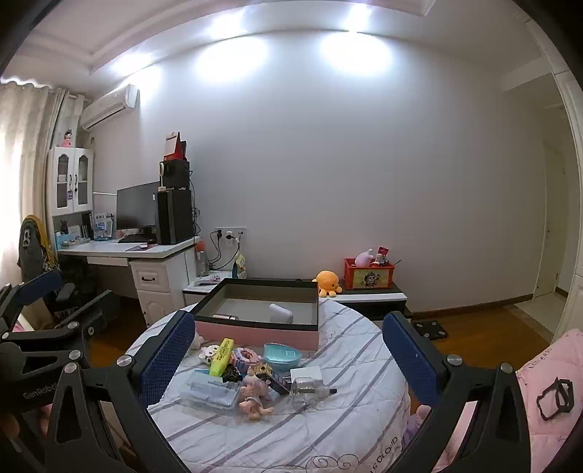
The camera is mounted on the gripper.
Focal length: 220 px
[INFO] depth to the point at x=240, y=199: 160 cm
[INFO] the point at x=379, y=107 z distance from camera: 136 cm
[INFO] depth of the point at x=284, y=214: 159 cm
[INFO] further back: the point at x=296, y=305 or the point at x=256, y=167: the point at x=256, y=167
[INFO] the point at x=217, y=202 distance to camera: 161 cm
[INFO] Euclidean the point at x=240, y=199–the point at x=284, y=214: 34 cm
